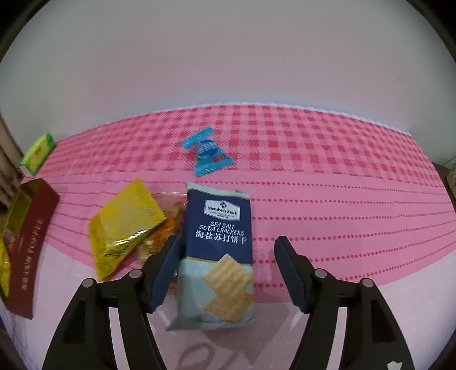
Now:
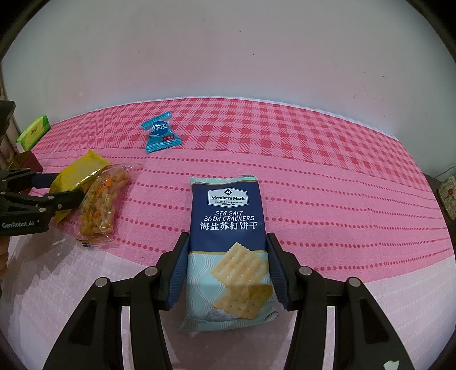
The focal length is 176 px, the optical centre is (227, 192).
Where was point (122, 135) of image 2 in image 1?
[155, 153]
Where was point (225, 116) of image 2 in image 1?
[264, 127]
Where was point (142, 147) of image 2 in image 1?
[187, 168]
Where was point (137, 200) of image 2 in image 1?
hidden
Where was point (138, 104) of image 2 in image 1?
[159, 114]
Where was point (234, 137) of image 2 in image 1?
[283, 152]
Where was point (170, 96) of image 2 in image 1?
[194, 104]
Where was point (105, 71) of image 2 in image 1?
[115, 80]
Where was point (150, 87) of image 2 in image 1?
[170, 95]
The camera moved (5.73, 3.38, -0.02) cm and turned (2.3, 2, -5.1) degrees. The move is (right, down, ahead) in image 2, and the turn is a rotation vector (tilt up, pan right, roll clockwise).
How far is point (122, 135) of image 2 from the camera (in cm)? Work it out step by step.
Same point in image 1: (155, 153)
Lens distortion: too large to triangulate
Depth: about 22.5 cm
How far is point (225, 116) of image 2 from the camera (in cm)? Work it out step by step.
Same point in image 1: (264, 127)
Lens distortion: too large to triangulate
Depth: about 24.8 cm
